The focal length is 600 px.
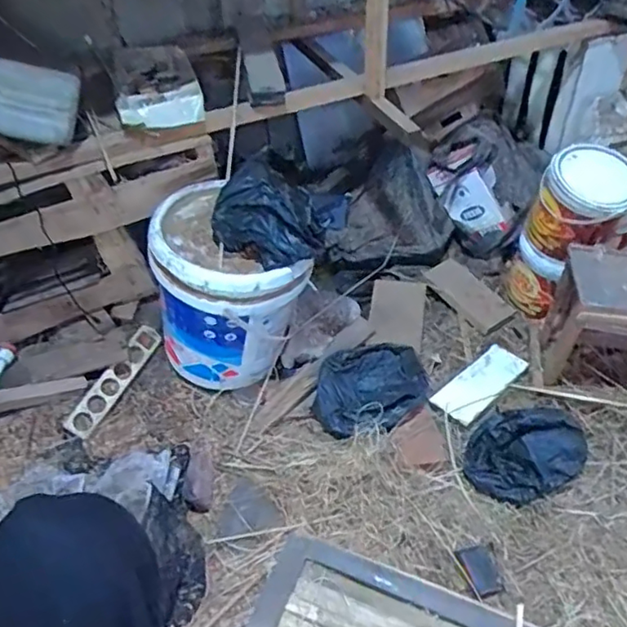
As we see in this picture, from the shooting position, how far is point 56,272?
4.097 ft

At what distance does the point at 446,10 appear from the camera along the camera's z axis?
67.46 inches

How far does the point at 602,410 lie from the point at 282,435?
0.647 meters

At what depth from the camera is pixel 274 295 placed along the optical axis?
1055 mm

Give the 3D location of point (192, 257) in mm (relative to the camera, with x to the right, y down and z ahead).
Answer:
(-208, -96, 1033)

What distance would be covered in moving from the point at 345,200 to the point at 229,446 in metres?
0.525

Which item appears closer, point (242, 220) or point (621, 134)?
point (242, 220)

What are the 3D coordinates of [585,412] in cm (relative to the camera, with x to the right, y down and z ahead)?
(55.1, 20.1, 121.7)

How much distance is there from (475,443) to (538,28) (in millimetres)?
1048

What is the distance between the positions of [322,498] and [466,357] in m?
0.493

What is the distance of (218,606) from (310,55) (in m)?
1.272

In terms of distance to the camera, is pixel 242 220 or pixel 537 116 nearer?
pixel 242 220

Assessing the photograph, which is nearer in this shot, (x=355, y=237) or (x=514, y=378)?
(x=514, y=378)

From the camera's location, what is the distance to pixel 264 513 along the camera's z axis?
107.4 centimetres

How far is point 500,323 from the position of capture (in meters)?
1.402

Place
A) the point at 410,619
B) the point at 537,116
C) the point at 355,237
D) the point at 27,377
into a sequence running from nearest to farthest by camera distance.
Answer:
the point at 410,619 < the point at 27,377 < the point at 355,237 < the point at 537,116

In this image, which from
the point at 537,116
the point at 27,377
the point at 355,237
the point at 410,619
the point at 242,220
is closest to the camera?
the point at 410,619

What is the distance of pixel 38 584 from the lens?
0.368 metres

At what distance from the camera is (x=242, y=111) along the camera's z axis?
1194 mm

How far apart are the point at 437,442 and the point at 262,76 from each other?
31.36 inches

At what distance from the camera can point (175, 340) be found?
119.9 centimetres

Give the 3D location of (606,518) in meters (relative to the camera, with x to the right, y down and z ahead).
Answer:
(0.521, 0.365, 1.067)

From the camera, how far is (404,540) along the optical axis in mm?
1027
